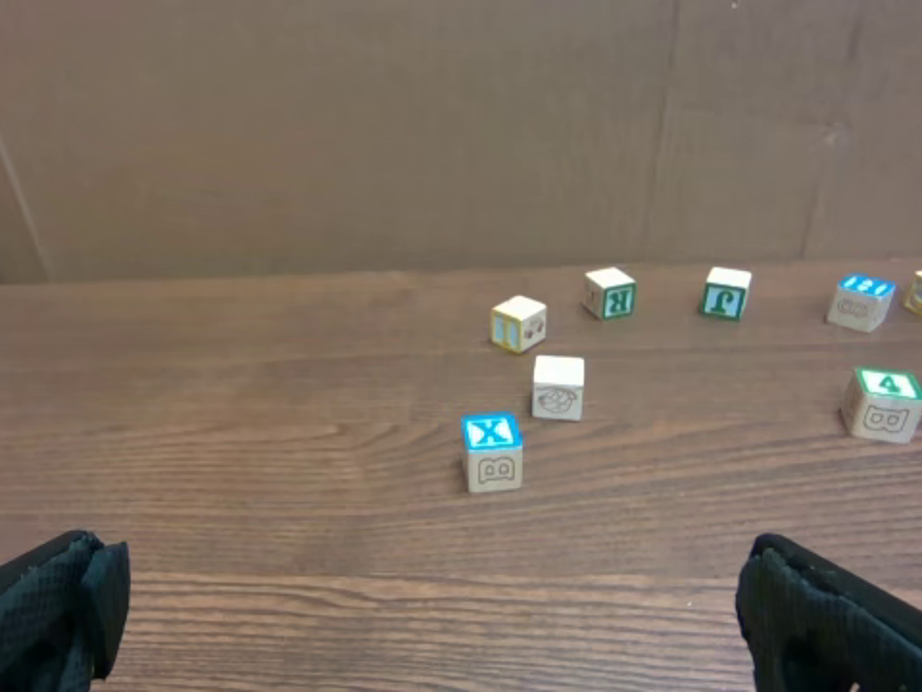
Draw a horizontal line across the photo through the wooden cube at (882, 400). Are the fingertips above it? no
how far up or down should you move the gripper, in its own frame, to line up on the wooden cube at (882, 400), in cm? 11.0cm down
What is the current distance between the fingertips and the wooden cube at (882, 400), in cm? roughly 37.2cm
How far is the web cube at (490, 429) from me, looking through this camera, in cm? roughly 34.7cm
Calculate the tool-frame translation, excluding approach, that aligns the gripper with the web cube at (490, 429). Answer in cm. 4.5cm to the right; 12.1cm down
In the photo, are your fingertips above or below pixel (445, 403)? below
